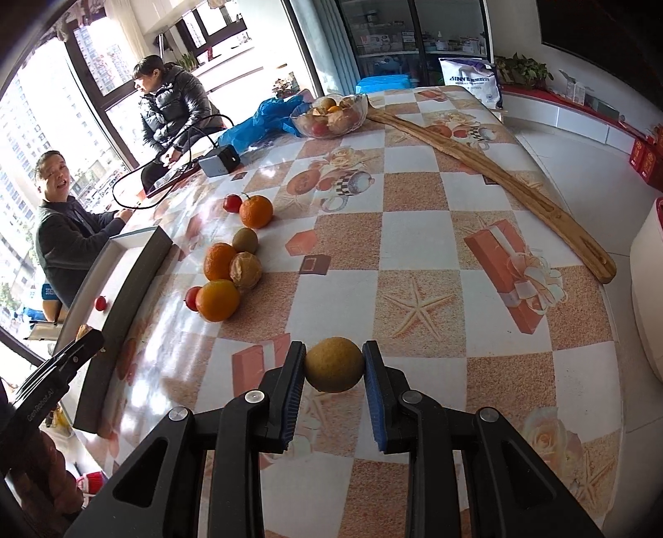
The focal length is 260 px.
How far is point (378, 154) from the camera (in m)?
0.285
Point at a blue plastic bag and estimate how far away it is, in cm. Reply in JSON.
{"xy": [260, 118], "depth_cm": 37.8}
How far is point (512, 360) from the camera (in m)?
0.126
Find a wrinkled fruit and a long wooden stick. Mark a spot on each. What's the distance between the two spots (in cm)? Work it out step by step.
Wrinkled fruit: pixel (246, 269), depth ≈ 19.8 cm
Long wooden stick: pixel (497, 174), depth ≈ 20.1 cm
Offset across the image ≈ 25.3 cm
Depth offset = 20.1 − 19.8 = 0.3 cm
Straight-line distance = √(offset across the image² + depth offset²) = √(25.3² + 0.3²) = 25.3 cm
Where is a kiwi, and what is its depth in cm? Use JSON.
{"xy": [245, 240], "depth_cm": 22.3}
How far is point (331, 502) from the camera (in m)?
0.108
